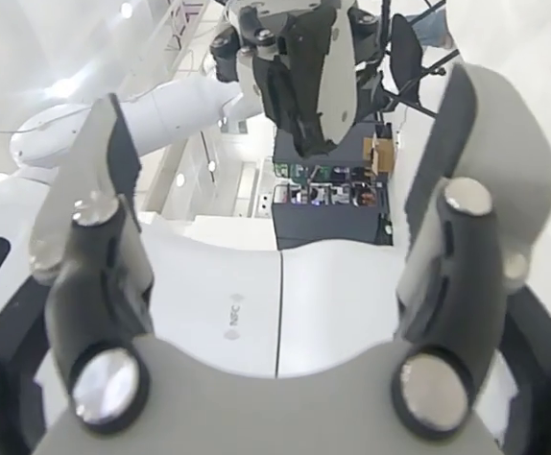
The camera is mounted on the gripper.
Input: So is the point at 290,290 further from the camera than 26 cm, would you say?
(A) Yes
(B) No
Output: A
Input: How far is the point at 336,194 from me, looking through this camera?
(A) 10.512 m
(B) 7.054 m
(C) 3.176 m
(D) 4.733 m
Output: D
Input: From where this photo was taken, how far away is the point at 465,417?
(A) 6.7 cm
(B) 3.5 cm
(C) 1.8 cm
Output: A
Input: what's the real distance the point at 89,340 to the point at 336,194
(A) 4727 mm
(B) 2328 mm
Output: A
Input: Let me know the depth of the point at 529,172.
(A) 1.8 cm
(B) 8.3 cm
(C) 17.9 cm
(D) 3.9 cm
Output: B
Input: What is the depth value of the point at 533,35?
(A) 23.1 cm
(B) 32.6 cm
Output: B
